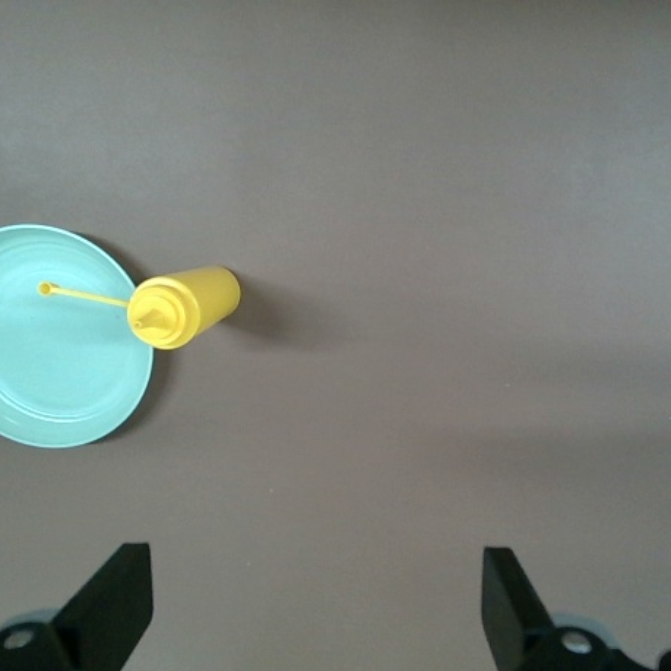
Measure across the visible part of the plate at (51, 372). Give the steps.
Actual size ≈ 19.9 cm
Edge pixels: (6, 226), (70, 447)
Size in pixels = √((70 - 6)² + (447 - 226)²) = 230 px
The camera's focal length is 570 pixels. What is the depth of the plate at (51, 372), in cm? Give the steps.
Distance from the camera = focal length × actual size / size in pixels = 570 × 19.9 / 230 = 49.3 cm
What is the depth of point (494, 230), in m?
0.488
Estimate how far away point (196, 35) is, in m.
0.463
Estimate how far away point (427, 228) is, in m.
0.489
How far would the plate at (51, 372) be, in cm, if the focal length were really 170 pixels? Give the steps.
Distance from the camera = focal length × actual size / size in pixels = 170 × 19.9 / 230 = 14.7 cm
